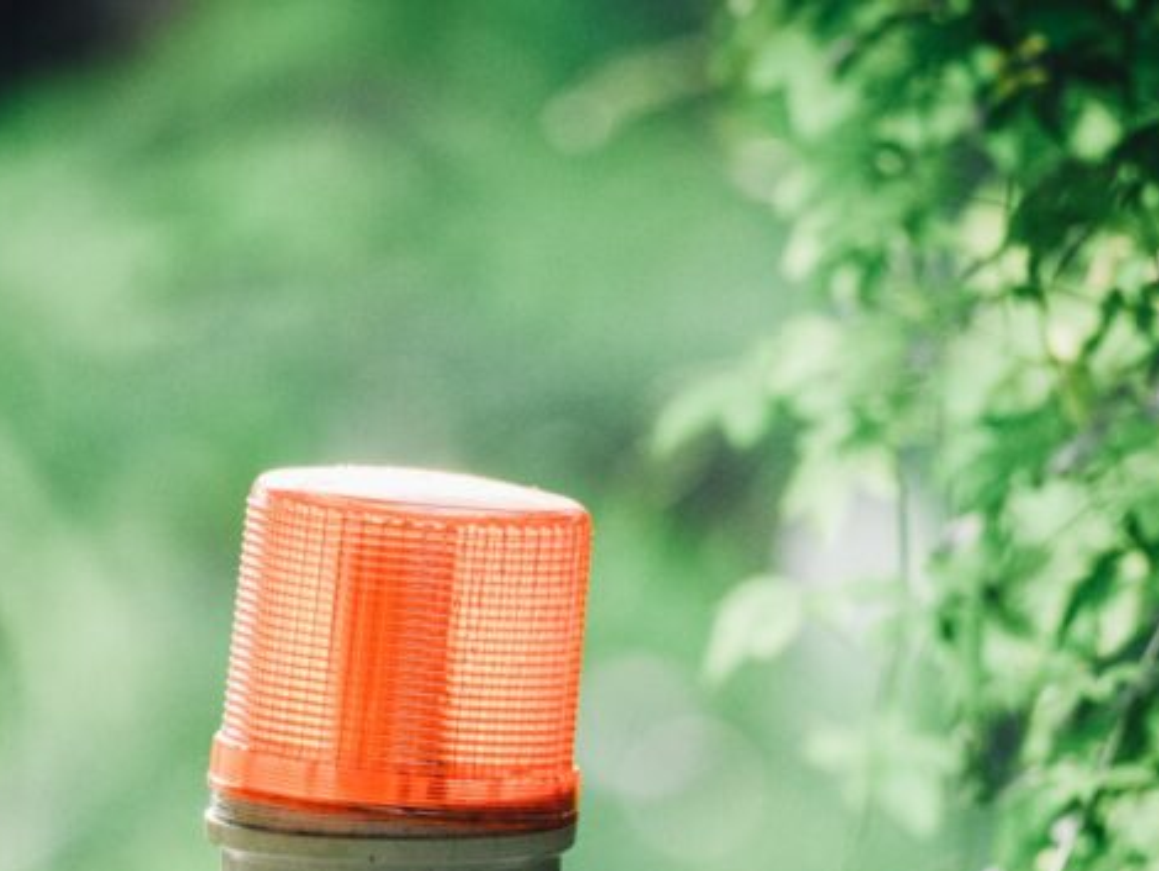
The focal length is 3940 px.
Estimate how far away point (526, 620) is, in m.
1.10
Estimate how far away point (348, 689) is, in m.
1.08
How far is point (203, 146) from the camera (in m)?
0.78
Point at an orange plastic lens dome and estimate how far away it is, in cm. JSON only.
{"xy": [408, 645], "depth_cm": 108.3}
